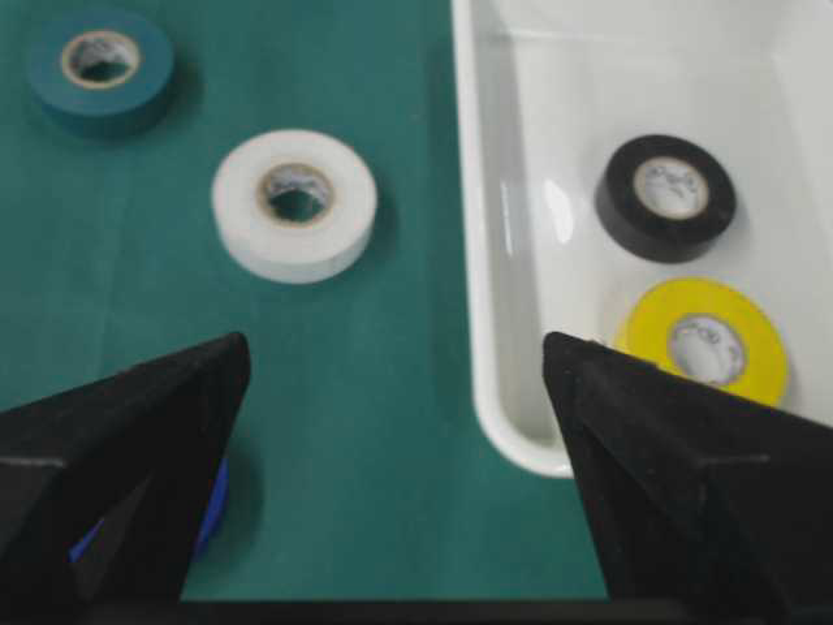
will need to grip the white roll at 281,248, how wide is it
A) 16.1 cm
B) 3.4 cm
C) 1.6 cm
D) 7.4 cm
D
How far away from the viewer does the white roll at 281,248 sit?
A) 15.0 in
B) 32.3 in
A
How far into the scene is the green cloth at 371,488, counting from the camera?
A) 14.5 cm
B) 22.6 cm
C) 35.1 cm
C
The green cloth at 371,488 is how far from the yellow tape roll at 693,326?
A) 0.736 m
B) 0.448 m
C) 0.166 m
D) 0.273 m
C
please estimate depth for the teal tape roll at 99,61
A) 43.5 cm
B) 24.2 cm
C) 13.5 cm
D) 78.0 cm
A
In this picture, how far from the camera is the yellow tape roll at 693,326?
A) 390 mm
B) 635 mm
A
